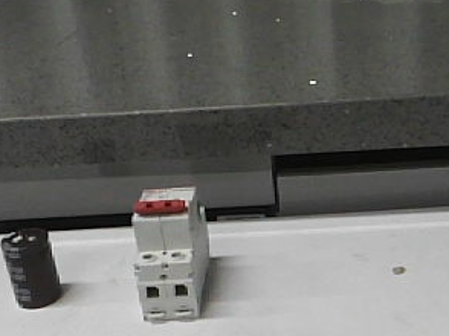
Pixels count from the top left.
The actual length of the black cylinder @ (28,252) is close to 5.3 cm.
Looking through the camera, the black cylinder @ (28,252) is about 48.4 cm away.
